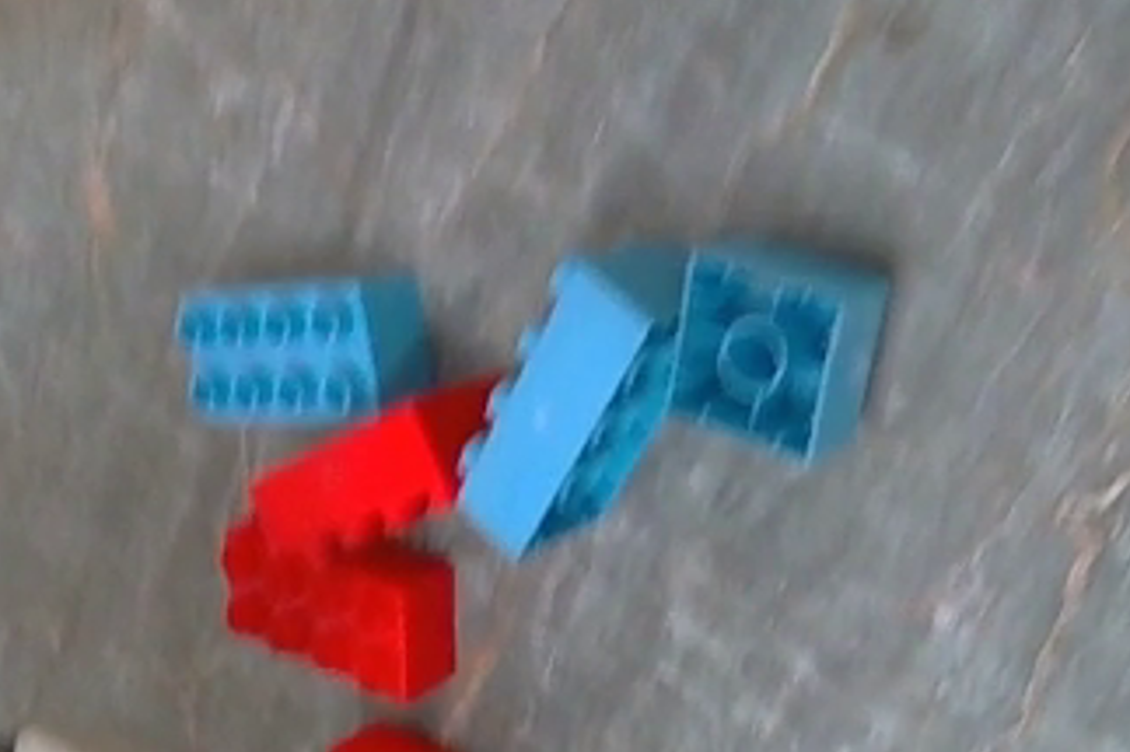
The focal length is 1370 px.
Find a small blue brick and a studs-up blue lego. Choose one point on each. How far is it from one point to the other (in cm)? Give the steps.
Small blue brick: at (778, 320), depth ≈ 24.8 cm
Studs-up blue lego: at (288, 355), depth ≈ 32.2 cm
Difference in the image plane ≈ 10.8 cm
Depth difference = 32.2 - 24.8 = 7.4 cm
Straight-line distance = sqrt(difference in the image plane^2 + depth difference^2) = sqrt(10.8^2 + 7.4^2) = 13.1 cm
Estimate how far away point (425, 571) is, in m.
0.335
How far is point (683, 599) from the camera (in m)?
0.303
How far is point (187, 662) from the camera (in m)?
0.419
